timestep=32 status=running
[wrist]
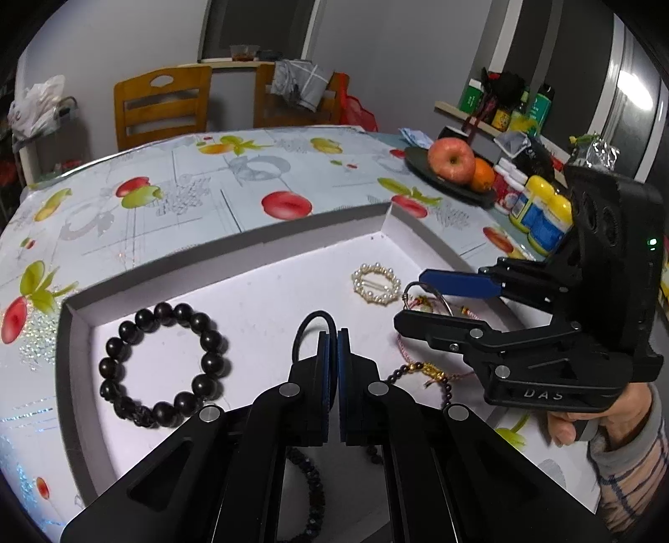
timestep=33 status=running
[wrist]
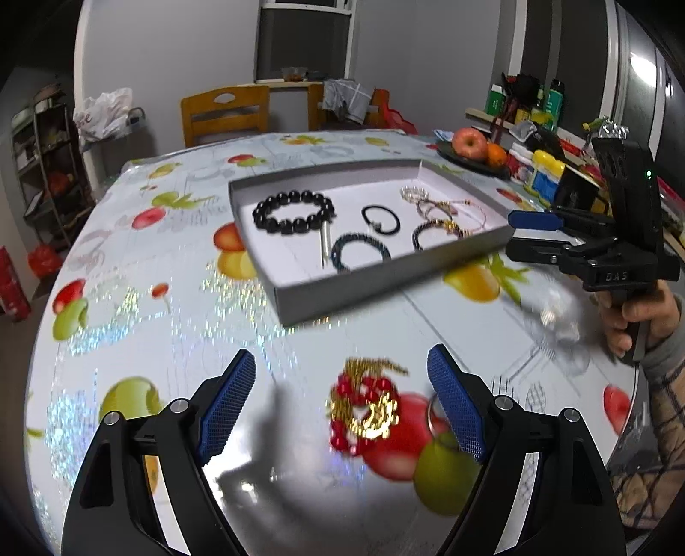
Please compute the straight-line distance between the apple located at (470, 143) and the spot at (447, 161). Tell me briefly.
0.073 m

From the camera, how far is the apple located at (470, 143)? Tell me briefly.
Around 0.478 m.

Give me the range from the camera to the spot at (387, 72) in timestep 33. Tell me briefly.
1.170 m from the camera.

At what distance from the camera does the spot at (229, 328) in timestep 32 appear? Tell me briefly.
Approximately 0.155 m.

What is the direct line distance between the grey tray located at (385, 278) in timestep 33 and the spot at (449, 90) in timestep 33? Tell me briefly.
Looks like 1.357 m.

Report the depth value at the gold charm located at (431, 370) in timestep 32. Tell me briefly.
Estimated at 0.156 m.

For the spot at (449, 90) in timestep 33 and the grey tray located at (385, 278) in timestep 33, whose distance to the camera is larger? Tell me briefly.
The spot at (449, 90) in timestep 33 lies farther out.

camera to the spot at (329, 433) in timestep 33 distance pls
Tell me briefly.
The camera is 0.123 m from the spot at (329, 433) in timestep 33.

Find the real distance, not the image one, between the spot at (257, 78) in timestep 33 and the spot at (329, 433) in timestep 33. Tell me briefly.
About 1.501 m apart.

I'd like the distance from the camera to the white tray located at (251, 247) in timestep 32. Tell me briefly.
Depth: 0.178 m.

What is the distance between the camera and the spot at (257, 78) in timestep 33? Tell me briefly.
I'd say 1.005 m.

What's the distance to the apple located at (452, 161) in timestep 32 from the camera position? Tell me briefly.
Somewhere near 0.365 m.

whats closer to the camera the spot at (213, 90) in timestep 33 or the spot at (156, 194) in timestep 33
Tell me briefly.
The spot at (156, 194) in timestep 33 is closer.

